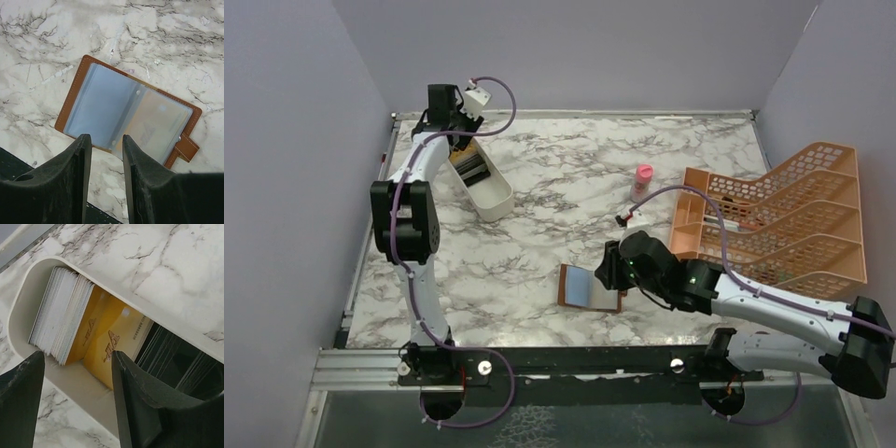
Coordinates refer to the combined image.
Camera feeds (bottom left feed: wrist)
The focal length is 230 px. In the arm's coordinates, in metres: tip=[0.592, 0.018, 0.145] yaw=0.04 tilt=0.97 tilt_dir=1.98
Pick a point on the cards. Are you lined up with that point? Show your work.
Cards: pixel (110, 338)
Going straight down, the gripper lands at: (123, 347)
Error right in the picture ~ -0.015 m
Error up in the picture ~ 0.009 m
Picture right, in the arm's axes = (cos(yaw), sin(yaw)) = (cos(0.04), sin(0.04)) = (0.999, 0.040)
Picture up, in the arm's axes = (-sin(yaw), cos(yaw)) = (-0.040, 0.999)
Move = error right * picture right + error up * picture up = -0.015 * (0.999, 0.040) + 0.009 * (-0.040, 0.999) = (-0.015, 0.008) m
New position = tip + move = (0.592, 0.018) + (-0.015, 0.008) = (0.577, 0.026) m
Length of the move = sqrt((-0.015)**2 + 0.008**2) = 0.017 m
Lined up (within 0.02 m)? 0.017 < 0.02, so yes
